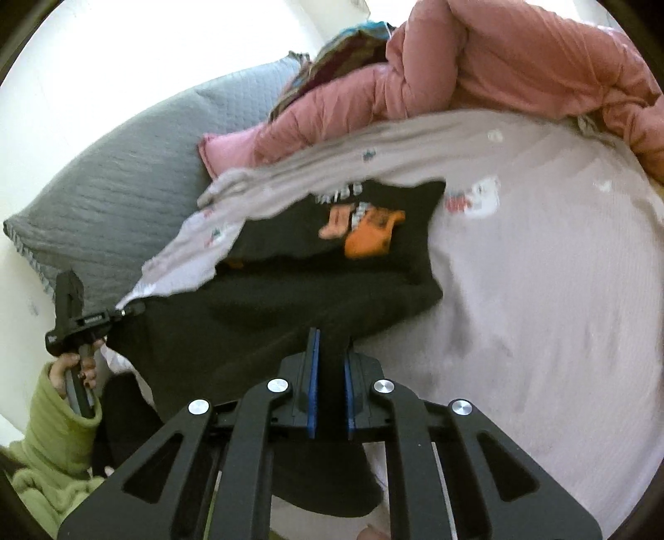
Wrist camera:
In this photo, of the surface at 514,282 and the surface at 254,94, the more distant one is the surface at 254,94.
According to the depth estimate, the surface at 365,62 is 548 millimetres from the camera.
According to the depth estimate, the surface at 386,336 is 207 millimetres from the camera.
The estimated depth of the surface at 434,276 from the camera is 232 millimetres.
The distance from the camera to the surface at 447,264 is 234 millimetres.
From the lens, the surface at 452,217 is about 289 millimetres away.
